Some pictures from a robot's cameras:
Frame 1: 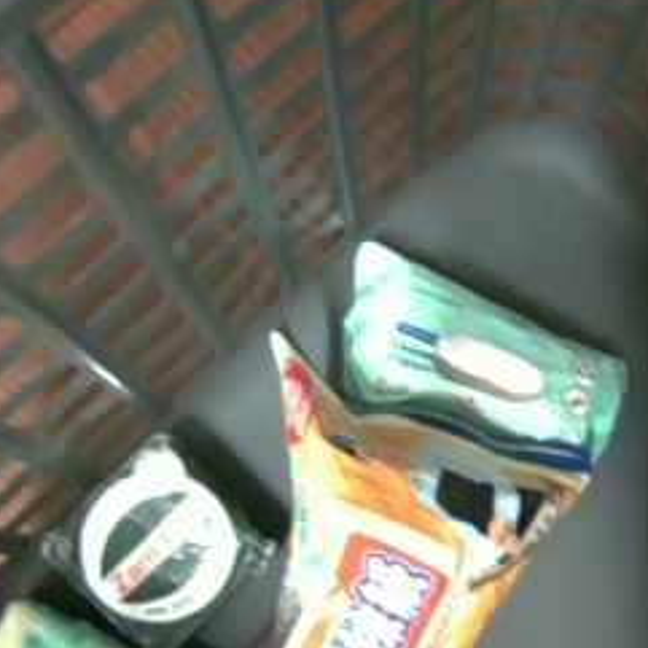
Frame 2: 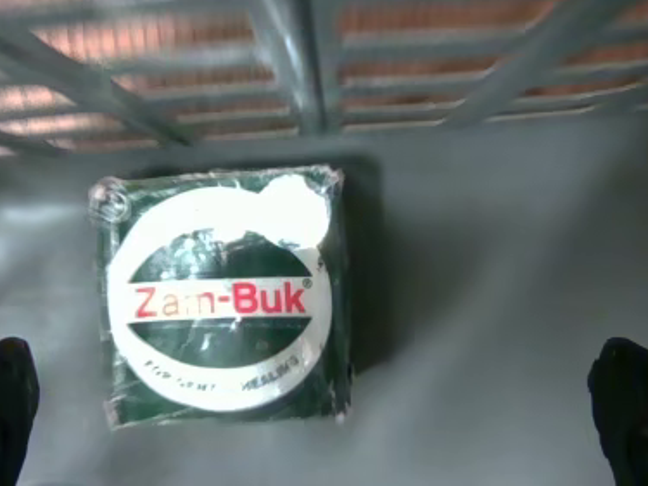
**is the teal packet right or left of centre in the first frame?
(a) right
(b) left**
(a) right

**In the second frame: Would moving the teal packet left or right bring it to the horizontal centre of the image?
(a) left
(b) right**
(b) right

